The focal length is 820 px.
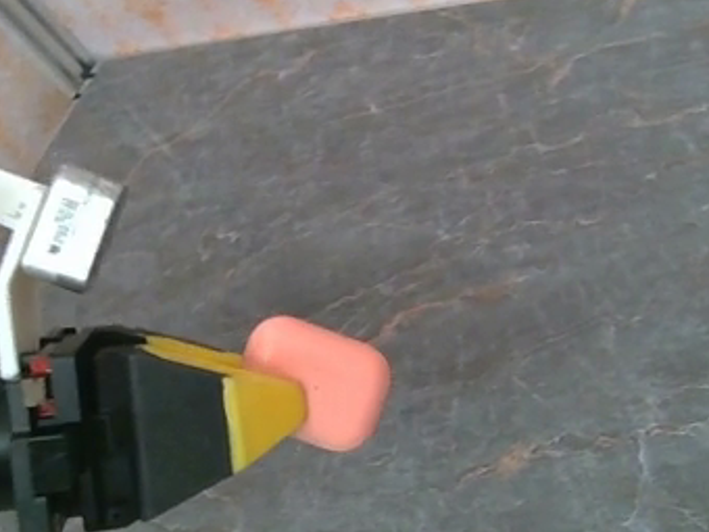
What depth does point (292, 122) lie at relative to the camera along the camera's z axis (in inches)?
24.82

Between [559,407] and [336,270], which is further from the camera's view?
[336,270]

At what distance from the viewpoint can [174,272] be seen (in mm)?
596

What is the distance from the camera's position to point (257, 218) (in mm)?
585

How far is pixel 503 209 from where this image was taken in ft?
1.586

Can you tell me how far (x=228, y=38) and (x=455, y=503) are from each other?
532mm

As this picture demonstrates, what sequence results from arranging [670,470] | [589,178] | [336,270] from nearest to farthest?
[670,470]
[589,178]
[336,270]

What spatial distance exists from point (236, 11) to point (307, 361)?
51.7cm

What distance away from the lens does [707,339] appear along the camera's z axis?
383 mm

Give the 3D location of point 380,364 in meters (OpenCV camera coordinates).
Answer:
(0.010, 0.039, 0.328)

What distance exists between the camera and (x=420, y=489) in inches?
16.11

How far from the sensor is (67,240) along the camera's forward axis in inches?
11.14

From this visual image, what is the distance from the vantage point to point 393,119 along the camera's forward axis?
577 mm

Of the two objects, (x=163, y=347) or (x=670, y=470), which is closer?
(x=163, y=347)

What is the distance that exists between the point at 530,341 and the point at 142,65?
1.755 ft

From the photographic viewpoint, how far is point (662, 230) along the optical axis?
427mm

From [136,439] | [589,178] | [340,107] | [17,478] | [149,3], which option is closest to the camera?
[17,478]

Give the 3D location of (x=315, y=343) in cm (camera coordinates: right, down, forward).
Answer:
(-1.5, 3.0, 32.3)

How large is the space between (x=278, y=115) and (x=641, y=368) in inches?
14.31

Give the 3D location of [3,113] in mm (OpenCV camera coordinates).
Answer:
(-368, -160, 848)

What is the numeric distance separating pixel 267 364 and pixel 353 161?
0.919ft

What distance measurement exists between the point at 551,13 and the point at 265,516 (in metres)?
0.380

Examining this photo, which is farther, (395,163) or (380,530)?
(395,163)
